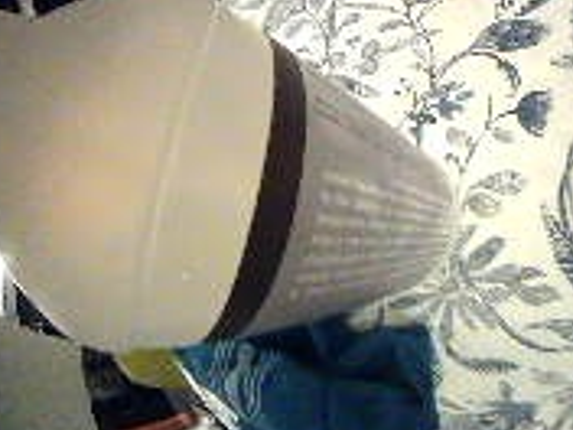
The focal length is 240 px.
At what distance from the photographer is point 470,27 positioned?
130mm

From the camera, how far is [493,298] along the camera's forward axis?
0.138 m

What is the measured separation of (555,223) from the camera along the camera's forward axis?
106 millimetres

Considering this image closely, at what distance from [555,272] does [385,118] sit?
18.8cm

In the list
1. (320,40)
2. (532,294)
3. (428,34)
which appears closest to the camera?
(532,294)

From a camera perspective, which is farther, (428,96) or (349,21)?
(349,21)

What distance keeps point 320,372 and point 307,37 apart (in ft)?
1.145

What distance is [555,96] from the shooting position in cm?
9.4

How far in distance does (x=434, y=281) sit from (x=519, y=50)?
205 millimetres

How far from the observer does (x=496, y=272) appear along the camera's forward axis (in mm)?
137

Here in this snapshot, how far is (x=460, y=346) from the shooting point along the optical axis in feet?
0.506

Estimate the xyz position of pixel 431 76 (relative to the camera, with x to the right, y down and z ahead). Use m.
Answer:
(0.120, -0.116, 0.161)

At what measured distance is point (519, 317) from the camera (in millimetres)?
124

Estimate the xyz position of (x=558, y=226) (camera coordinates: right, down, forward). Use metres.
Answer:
(0.184, 0.019, 0.104)

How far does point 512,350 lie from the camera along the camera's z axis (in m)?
0.125

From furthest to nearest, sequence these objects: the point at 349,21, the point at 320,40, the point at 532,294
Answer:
the point at 320,40 > the point at 349,21 > the point at 532,294

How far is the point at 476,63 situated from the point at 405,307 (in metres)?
0.215

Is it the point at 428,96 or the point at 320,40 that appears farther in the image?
the point at 320,40

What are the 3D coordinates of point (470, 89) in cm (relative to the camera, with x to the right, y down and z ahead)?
(14.3, -9.6, 14.0)

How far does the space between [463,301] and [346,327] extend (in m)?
0.107

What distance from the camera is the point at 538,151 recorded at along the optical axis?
4.34 inches

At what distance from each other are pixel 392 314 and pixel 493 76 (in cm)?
21.7

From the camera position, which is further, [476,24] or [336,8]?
[336,8]
